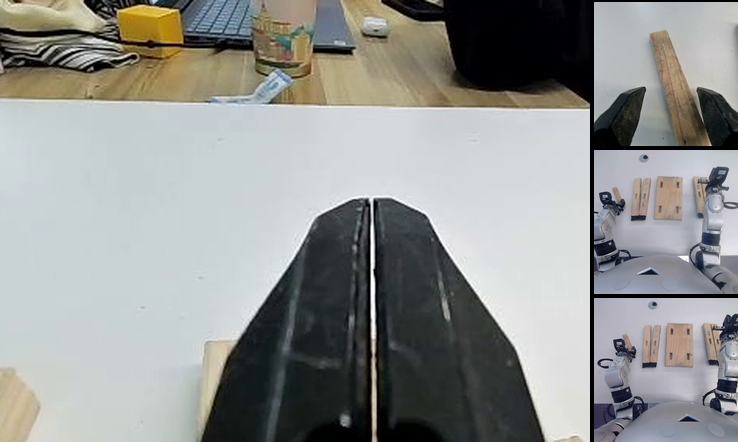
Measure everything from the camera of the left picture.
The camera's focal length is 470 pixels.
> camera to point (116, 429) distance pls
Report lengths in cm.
19.6
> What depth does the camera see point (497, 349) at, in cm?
5.9
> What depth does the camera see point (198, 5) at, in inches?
29.3
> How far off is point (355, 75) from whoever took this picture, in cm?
55.6
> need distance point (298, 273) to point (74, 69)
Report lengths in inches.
21.3
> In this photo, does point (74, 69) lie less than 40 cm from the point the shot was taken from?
no
